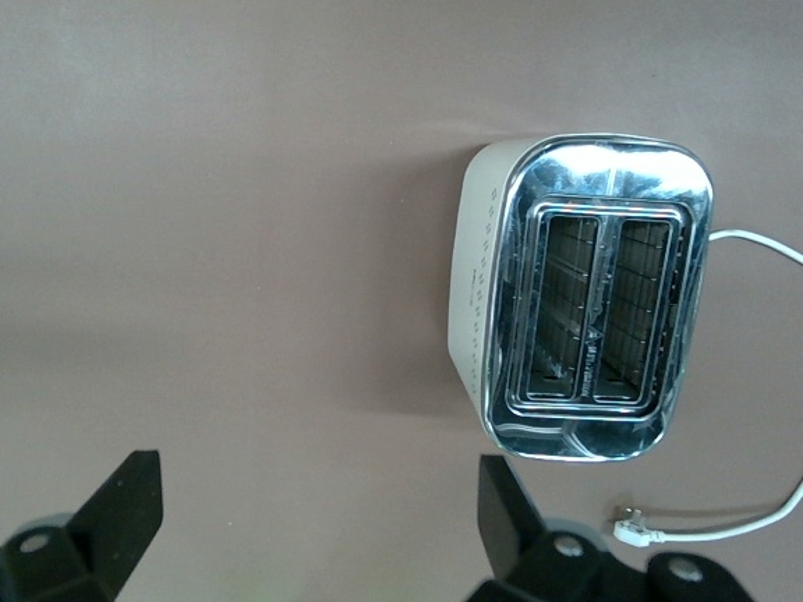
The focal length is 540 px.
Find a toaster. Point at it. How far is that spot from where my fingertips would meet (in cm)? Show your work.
Where the fingertips would meet: at (324, 466), depth: about 16.4 cm
Toaster: at (584, 229), depth: about 39.4 cm
Ahead = object depth - fingertip depth = 39.4 - 16.4 = 23.0 cm
Right of the fingertips: about 17.5 cm
Down from the fingertips: about -9.0 cm
Straight-line distance = sqrt(ahead^2 + right^2 + down^2) = sqrt(23.0^2 + 17.5^2 + (-9.0)^2) = 30.3 cm
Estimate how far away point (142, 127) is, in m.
0.53
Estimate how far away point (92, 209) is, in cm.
54.9
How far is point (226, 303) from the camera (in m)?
0.57
